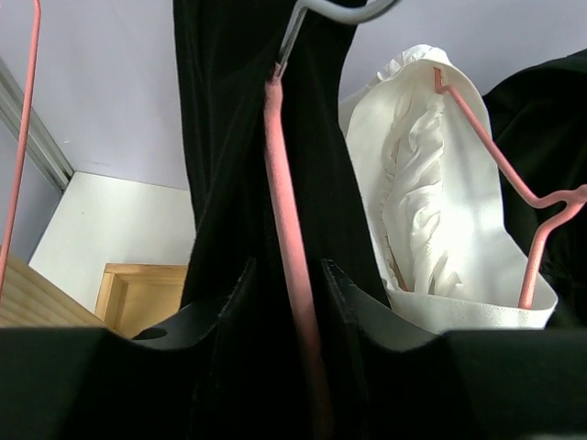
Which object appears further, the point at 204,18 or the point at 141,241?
the point at 141,241

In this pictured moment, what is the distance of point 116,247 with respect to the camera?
592 millimetres

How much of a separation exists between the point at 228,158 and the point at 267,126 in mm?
18

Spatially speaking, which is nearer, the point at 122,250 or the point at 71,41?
the point at 71,41

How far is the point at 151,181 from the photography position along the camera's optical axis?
651 mm

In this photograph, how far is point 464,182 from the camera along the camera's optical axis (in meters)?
0.224

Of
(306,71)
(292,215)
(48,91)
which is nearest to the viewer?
(292,215)

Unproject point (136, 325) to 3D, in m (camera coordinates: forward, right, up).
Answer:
(0.532, -0.238, -0.154)

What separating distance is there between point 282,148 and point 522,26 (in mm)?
358

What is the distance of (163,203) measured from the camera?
0.647m

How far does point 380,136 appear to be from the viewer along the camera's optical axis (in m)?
0.280

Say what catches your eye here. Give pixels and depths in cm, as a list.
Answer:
- black skirt [229,137]: 12.1 cm

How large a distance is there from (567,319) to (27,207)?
26.61 inches

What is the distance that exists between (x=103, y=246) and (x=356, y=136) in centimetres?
49.0

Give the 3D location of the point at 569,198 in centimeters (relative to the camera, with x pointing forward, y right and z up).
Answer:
(12.7, 9.8, 0.9)

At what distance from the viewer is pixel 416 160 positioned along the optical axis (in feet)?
0.808

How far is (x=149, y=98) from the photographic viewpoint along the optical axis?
18.39 inches

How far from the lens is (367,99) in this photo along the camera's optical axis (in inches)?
10.83
